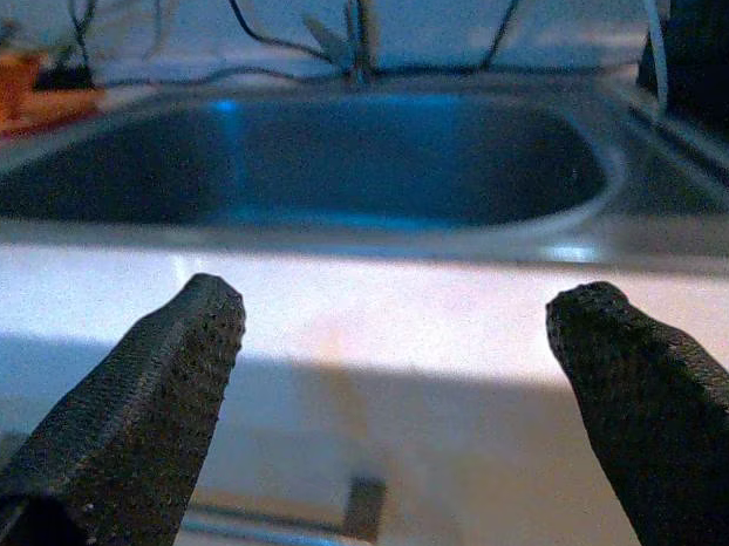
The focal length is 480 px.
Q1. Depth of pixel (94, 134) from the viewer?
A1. 18.4 inches

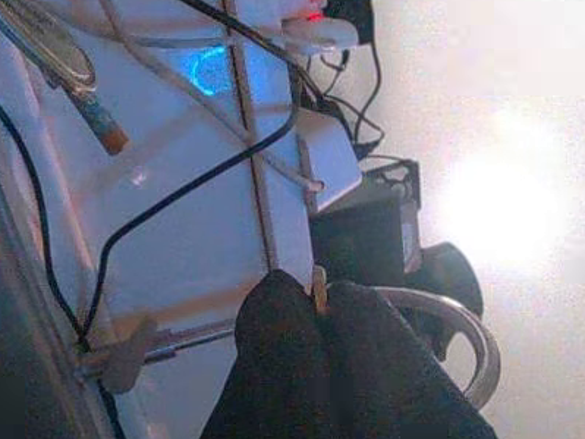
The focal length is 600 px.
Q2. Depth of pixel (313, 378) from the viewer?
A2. 2.7 inches

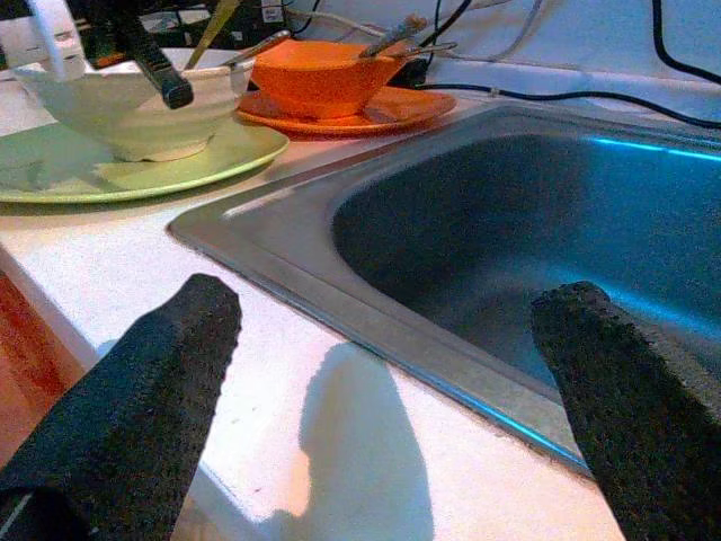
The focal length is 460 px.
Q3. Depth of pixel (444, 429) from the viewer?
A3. 5.3 inches

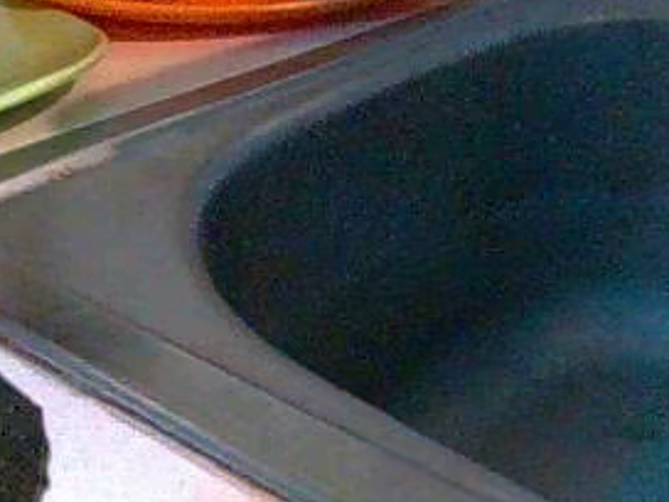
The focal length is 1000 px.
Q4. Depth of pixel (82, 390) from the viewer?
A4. 7.4 inches

